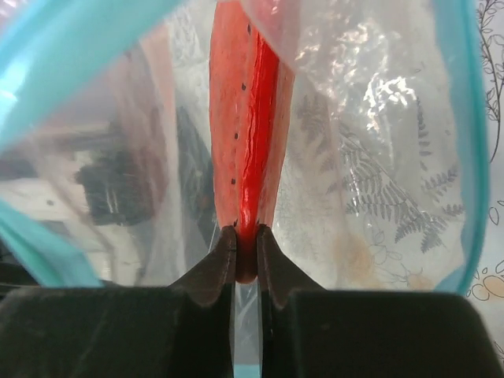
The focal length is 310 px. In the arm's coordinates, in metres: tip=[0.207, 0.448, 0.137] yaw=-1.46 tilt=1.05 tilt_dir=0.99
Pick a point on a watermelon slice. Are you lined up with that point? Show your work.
Watermelon slice: at (250, 118)
Spot straight below the gripper: (385, 192)
Gap right in the image ≈ 0.010 m (as if seen from straight overhead; perspective puts the point's pixel left of the landing spot)
Gap up in the image ≈ 0.054 m
Image right, in the arm's axes = (cos(yaw), sin(yaw)) = (cos(-1.46), sin(-1.46)) = (0.111, -0.994)
Image up, in the arm's axes = (-sin(yaw), cos(yaw)) = (0.994, 0.111)
Move = gap right * image right + gap up * image up = 0.010 * (0.111, -0.994) + 0.054 * (0.994, 0.111) = (0.055, -0.004) m
Target = tip + move = (0.207, 0.448) + (0.055, -0.004) = (0.262, 0.444) m
Length of the move = sqrt(0.055^2 + (-0.004)^2) = 0.055 m
Lined up (within 0.02 m)? 0.055 >= 0.02, so no
